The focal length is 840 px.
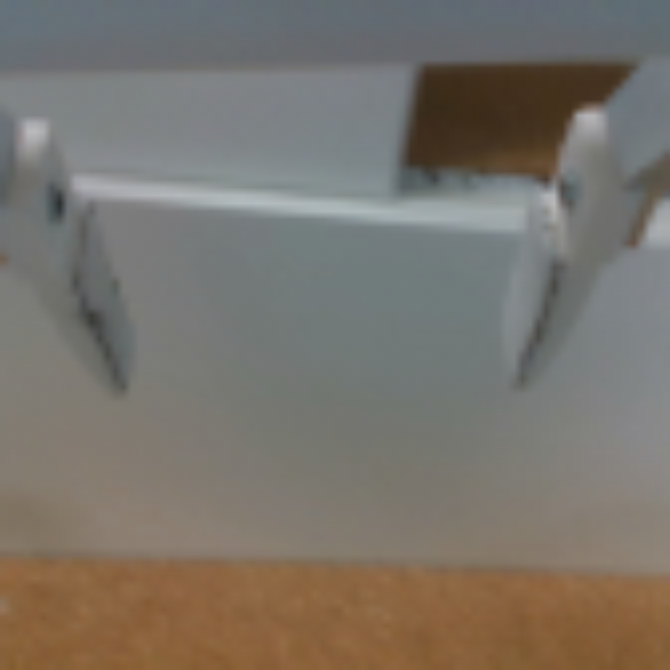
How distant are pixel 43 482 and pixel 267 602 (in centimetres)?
14.8

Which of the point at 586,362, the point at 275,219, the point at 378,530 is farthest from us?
the point at 378,530

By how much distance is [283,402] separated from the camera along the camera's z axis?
46.0 centimetres

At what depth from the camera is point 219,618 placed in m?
0.49

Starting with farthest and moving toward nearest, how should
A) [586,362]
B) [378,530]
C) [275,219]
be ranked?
[378,530] → [586,362] → [275,219]

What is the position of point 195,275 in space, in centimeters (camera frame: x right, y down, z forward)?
(-7.3, -3.0, 41.3)

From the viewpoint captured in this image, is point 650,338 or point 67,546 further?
point 67,546

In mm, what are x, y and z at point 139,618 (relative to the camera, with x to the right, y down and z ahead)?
(-117, 163, 487)

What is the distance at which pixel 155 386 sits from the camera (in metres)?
0.45

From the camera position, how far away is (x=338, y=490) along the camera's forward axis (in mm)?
499

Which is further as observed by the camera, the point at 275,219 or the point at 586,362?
the point at 586,362

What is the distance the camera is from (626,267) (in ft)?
1.39

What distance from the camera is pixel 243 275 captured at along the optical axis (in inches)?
16.33

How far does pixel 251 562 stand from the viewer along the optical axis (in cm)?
52.2

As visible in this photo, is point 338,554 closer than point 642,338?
No

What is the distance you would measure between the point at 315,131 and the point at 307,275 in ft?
0.23

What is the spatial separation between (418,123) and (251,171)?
0.11 m

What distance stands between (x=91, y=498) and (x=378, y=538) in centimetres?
17.4

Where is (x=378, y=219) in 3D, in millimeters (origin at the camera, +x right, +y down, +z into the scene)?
(17, -57, 405)

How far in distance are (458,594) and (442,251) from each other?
22.8 centimetres

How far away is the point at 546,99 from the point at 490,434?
0.626 feet

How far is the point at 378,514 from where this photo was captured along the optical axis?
51.2cm

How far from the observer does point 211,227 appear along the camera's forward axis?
400 mm
